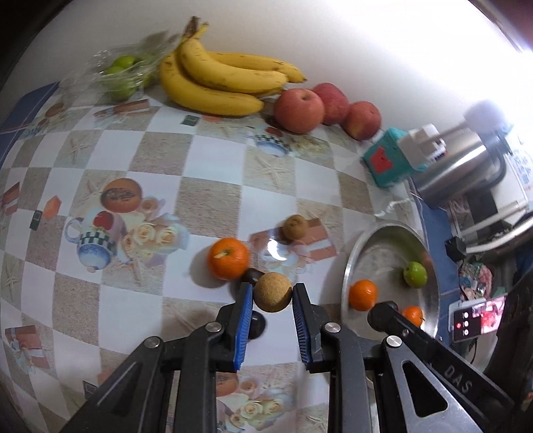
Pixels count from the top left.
The distance of the dark round fruit at [256, 325] from the checked worktop at [99, 293] is about 0.150m.
The span of the orange from edge to edge is 0.036m.
The real-world distance between the teal box at [383, 160] and the white power strip at [421, 147] is approximately 0.083m.
The orange lies at roughly 0.160m from the camera.
